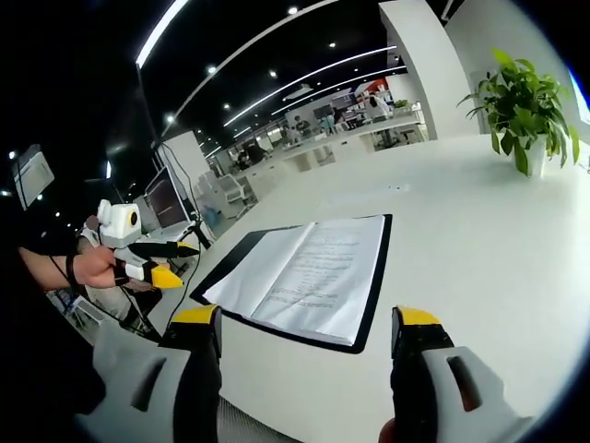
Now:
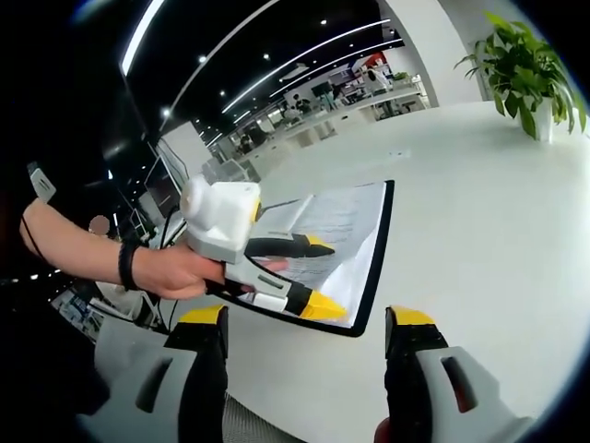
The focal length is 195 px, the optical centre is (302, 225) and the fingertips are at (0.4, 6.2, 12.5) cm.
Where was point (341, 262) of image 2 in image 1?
[342, 288]
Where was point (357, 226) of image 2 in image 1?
[357, 256]
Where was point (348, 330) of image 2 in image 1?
[348, 348]
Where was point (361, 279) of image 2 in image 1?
[361, 303]
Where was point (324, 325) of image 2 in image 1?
[326, 343]
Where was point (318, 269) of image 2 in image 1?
[320, 293]
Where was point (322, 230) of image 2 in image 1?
[323, 257]
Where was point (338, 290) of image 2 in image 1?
[339, 313]
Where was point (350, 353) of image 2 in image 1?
[351, 366]
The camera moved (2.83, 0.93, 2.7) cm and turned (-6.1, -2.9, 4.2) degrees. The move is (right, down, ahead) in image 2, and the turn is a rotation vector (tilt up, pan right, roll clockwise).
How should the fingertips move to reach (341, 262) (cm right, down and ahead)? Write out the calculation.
In image 1: (342, 288)
Lens distortion: too large to triangulate
Depth ≈ 25.9 cm
Right of the camera = (x - centre x) · depth / focal length = (341 - 302) · 25.9 / 195 = 5.2 cm
Down from the camera = (y - centre y) · depth / focal length = (262 - 225) · 25.9 / 195 = 4.9 cm
Offset = (right, down, depth) - fingertips = (5.2, 4.9, 25.9) - (0.4, 6.2, 12.5) = (4.8, -1.3, 13.4) cm
Between the fingers? no
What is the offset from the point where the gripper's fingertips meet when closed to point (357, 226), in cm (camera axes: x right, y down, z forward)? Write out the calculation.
In image 1: (357, 256)
Lens distortion: small
Without the rotation = (357, 256) rotated by (6.1, 2.9, -4.2) degrees = (369, 231)
Shift in x = 369 - 357 = 12 px
Pixels from centre = 369 - 302 = 67 px
Depth = (focal length · move right - pixels from centre · move ahead) / shift = (195 · 2.83 - 67 · 2.7) / 12 = (551.85 - 180.9) / 12 = 370.95 / 12 = 30.9 cm
Right of the camera ≈ 8.9 cm
Down from the camera ≈ 0.1 cm
Offset = (right, down, depth) - fingertips = (8.9, 0.1, 30.9) - (0.4, 6.2, 12.5) = (8.5, -6.1, 18.4) cm
Between the fingers? no
